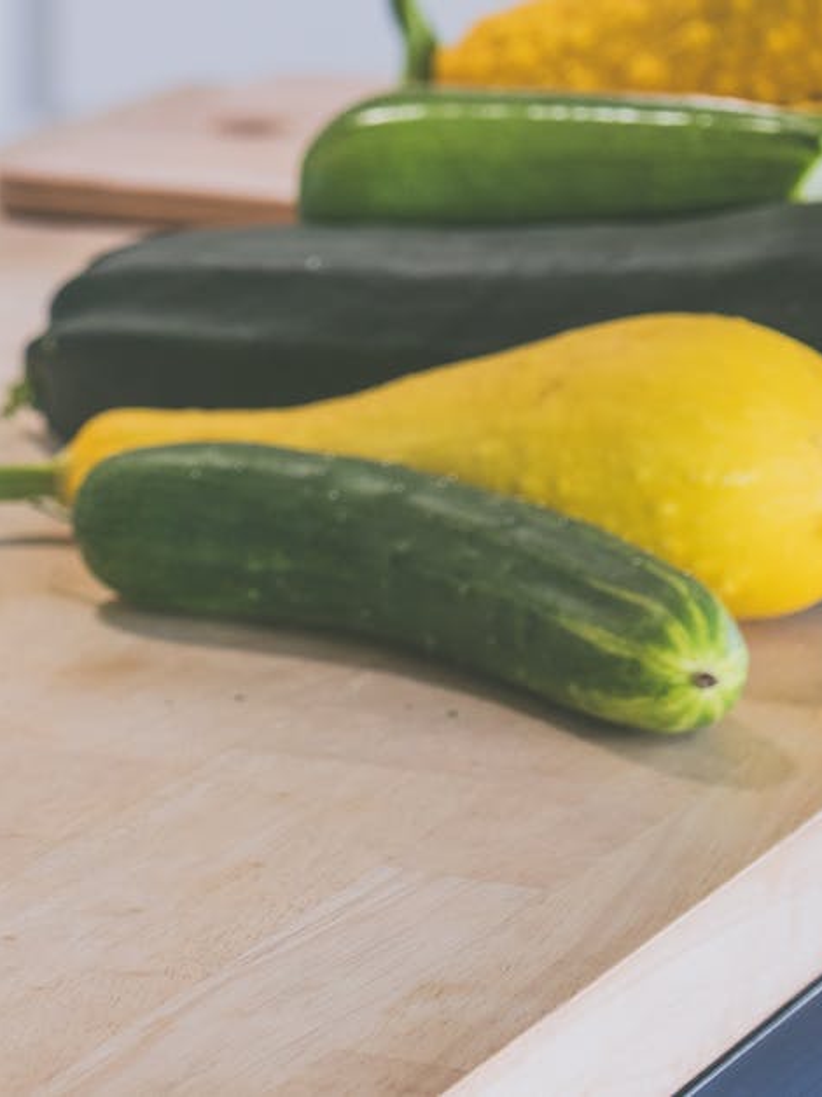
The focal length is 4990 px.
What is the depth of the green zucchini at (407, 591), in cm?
145.9
